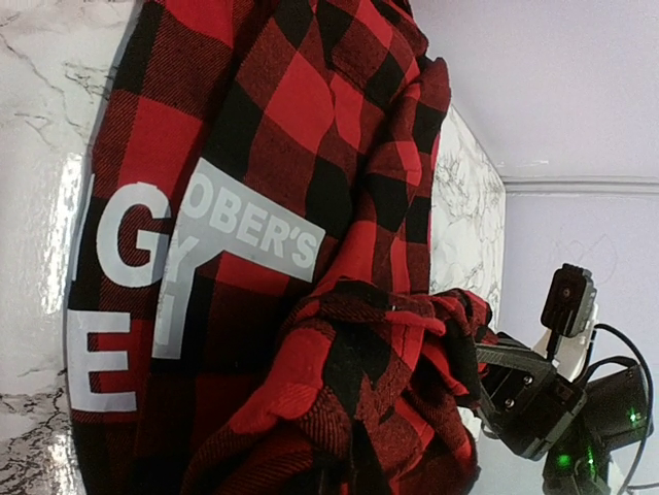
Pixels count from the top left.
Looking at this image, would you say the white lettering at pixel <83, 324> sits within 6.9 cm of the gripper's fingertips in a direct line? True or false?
false

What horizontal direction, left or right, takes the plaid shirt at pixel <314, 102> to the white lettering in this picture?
left

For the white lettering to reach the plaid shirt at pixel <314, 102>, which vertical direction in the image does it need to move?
up

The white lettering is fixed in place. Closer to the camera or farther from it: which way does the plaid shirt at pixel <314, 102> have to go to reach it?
closer

